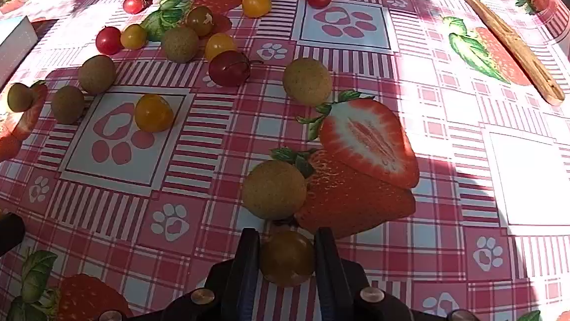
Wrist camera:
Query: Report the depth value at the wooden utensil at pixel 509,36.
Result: approximately 0.202 m
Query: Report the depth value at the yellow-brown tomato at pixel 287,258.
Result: approximately 0.111 m
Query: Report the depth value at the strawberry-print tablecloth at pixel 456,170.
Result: approximately 0.146 m
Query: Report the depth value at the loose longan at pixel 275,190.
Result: approximately 0.120 m
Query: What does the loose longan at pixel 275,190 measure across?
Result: approximately 0.025 m
